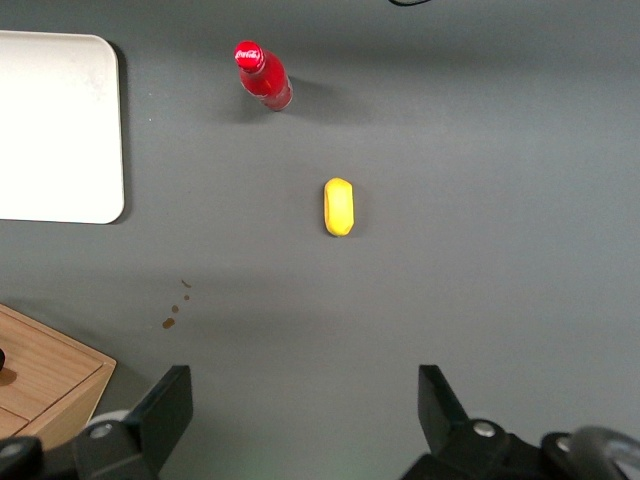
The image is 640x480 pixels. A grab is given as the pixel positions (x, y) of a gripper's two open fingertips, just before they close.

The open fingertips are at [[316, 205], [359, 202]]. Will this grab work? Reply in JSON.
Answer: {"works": true}

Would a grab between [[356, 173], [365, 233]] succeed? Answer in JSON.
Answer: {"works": false, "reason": "slips"}

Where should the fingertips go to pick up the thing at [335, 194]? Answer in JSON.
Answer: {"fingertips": [[318, 208], [357, 205]]}

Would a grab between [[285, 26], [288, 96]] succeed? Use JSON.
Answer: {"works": false, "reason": "misses"}

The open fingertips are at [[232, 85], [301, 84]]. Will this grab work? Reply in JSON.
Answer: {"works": false, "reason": "slips"}

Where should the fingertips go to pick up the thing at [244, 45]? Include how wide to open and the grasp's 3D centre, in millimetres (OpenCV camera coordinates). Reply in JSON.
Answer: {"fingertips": [[218, 65], [288, 69]], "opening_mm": 74, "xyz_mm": [-76, -184, 408]}

